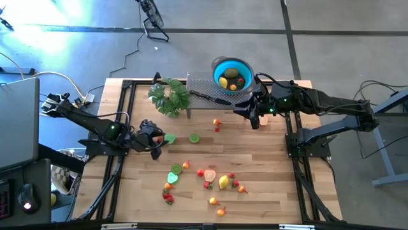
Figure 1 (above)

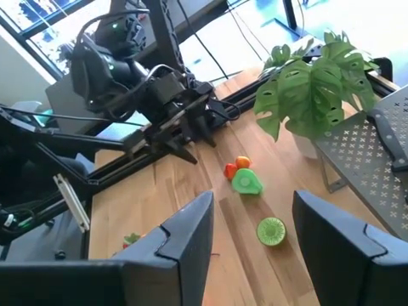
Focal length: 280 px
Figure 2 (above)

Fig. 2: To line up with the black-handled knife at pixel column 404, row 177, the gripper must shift right.
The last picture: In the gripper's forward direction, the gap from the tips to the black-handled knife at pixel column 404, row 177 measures 183 mm.
